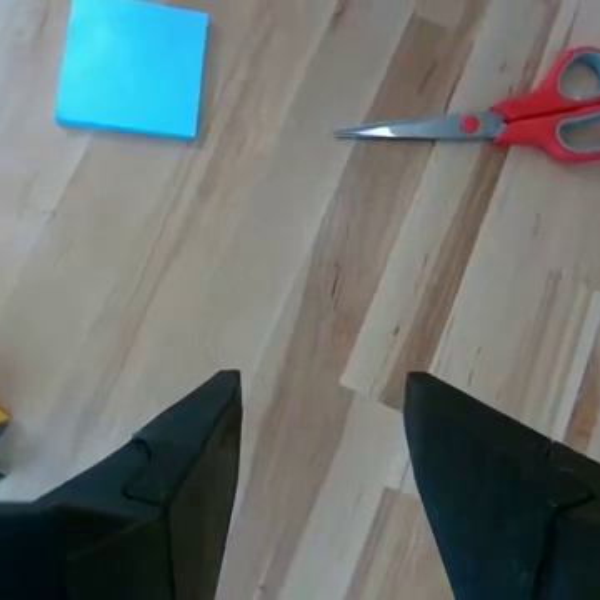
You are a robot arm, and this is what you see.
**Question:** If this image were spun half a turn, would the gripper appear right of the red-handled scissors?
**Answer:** yes

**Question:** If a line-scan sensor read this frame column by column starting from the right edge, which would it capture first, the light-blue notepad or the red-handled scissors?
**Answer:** the red-handled scissors

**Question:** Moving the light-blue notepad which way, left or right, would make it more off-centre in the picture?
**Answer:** left

